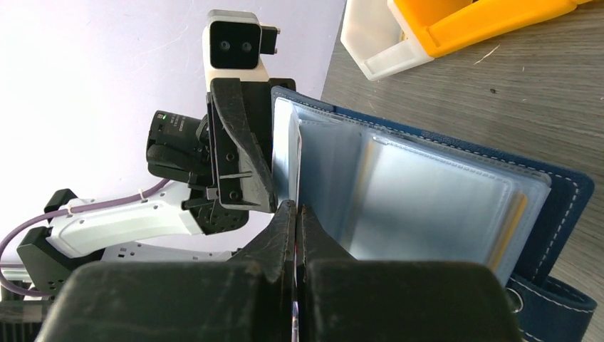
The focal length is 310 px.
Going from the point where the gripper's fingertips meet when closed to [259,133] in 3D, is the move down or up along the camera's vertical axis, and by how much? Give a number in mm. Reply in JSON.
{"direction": "up", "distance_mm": 47}

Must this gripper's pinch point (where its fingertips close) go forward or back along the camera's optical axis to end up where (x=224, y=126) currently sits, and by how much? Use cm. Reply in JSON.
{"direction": "forward", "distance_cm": 7.2}

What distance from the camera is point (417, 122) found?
341mm

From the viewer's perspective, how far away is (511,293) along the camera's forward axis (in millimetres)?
112

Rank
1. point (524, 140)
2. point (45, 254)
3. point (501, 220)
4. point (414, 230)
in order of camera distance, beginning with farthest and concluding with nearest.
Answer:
point (45, 254) → point (524, 140) → point (414, 230) → point (501, 220)

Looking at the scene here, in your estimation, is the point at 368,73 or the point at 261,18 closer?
the point at 368,73

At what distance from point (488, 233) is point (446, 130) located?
0.217m

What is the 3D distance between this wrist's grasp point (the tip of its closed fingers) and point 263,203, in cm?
4.6

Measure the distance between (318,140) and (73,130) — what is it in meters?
0.716

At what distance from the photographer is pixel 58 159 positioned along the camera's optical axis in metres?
0.664

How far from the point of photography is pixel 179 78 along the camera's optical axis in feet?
2.160

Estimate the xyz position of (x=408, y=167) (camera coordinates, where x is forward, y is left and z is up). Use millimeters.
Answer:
(119, -40, 2)

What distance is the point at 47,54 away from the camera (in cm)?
59.0

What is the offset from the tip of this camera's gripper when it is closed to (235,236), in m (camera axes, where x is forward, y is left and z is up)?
(0.695, 0.185, -0.159)

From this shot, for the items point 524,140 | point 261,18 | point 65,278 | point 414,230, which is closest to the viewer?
point 414,230

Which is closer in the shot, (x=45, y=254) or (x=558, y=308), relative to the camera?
(x=558, y=308)

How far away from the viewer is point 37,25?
1.870 ft

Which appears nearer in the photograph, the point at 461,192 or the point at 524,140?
the point at 461,192

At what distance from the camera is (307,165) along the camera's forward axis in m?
0.145

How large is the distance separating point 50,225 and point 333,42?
2.010 feet

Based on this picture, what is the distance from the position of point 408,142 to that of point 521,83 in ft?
0.568

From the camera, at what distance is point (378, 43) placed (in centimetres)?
38.7

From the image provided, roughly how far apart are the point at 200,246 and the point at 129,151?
304 mm

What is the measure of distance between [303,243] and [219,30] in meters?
0.211

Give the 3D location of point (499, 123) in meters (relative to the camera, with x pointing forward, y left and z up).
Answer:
(0.242, -0.155, 0.038)

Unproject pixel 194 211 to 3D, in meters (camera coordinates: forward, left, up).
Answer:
(0.359, 0.127, -0.046)

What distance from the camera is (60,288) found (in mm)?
403
